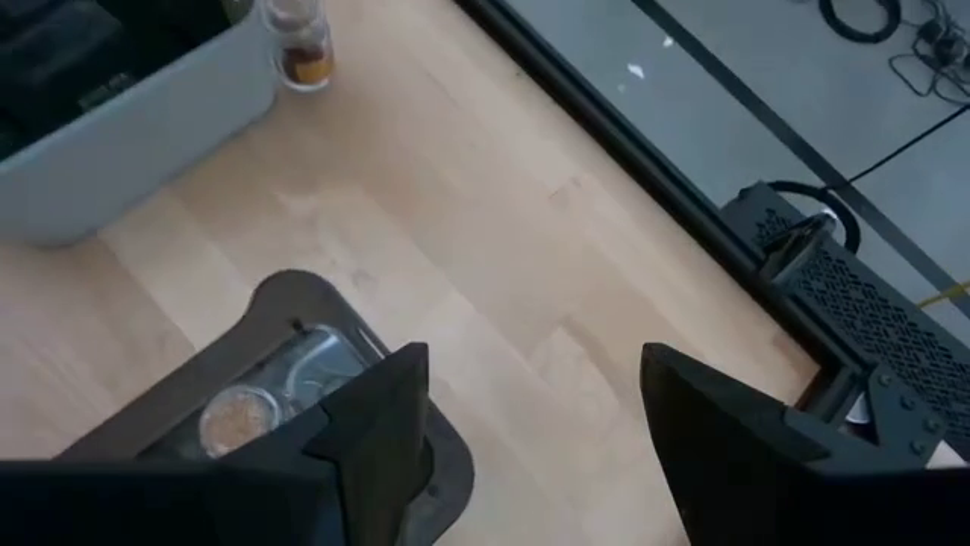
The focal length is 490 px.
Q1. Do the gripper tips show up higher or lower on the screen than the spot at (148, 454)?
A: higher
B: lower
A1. A

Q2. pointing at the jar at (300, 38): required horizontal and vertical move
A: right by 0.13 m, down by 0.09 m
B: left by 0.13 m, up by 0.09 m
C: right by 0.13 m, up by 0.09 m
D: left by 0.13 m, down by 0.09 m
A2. B

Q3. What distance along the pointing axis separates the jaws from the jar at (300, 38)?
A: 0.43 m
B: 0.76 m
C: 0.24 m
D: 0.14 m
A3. C

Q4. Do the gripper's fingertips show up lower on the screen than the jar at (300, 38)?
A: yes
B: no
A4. A

